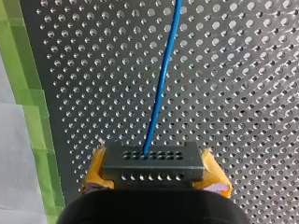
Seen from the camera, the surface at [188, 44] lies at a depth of 36.8 cm.
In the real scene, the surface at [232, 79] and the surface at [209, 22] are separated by 8.2 cm, point to point.
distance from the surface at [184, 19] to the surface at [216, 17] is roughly 3.9 cm
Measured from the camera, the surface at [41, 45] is 39.7 cm away.
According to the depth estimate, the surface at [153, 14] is 35.9 cm from the camera.
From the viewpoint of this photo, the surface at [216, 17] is 35.0 cm away.
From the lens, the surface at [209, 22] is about 35.3 cm away.
